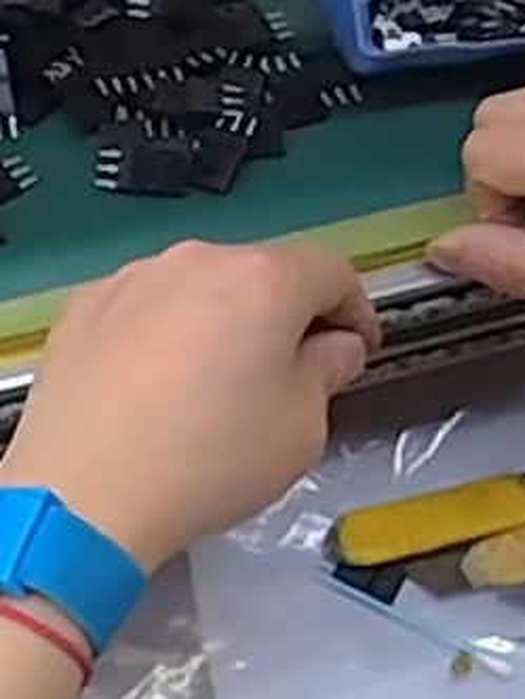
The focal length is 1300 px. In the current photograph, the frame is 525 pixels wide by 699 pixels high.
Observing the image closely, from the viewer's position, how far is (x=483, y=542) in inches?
18.65

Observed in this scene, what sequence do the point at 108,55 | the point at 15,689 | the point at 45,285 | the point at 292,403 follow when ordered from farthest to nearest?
the point at 108,55, the point at 45,285, the point at 292,403, the point at 15,689

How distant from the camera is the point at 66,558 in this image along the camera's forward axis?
0.287 metres

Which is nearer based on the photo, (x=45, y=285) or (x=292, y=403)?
(x=292, y=403)

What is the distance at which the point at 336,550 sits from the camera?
466mm

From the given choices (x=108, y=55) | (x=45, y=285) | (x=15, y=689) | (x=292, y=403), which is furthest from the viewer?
(x=108, y=55)

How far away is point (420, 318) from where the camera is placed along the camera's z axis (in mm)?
421

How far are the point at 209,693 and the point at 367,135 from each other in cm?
19.3

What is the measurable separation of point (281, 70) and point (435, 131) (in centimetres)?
5.9

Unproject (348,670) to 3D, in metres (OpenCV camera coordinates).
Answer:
(0.029, 0.107, 0.448)

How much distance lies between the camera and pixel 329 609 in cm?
45.7

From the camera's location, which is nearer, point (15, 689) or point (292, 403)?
point (15, 689)

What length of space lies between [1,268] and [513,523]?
208 millimetres

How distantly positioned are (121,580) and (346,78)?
0.228 meters

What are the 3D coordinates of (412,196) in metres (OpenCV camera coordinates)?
(0.049, -0.050, 0.424)

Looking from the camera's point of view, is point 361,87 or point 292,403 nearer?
point 292,403

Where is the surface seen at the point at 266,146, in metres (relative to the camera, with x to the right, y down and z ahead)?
(0.001, -0.069, 0.436)

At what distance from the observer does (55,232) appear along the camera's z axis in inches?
16.19

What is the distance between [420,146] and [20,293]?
0.470 ft

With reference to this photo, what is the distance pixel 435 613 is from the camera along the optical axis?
46.2 centimetres

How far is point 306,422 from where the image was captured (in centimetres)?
33.3

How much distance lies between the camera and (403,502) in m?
0.480

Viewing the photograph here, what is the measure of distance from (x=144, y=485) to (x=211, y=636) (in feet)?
0.478
